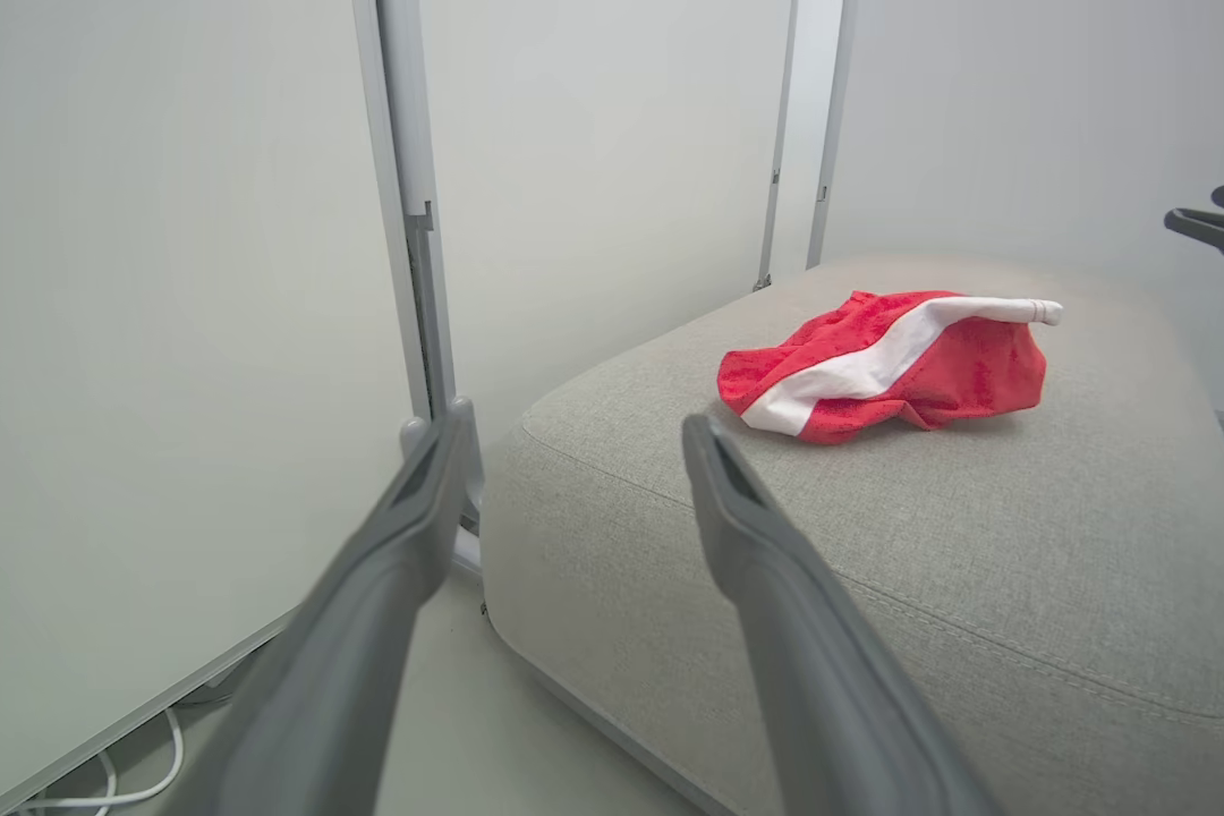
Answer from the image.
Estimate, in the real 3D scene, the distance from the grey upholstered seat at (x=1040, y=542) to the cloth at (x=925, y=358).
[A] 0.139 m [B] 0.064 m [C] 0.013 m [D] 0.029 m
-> [A]
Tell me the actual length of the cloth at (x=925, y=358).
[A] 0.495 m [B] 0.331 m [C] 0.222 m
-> [C]
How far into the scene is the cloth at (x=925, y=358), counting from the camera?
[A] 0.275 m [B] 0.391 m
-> [B]
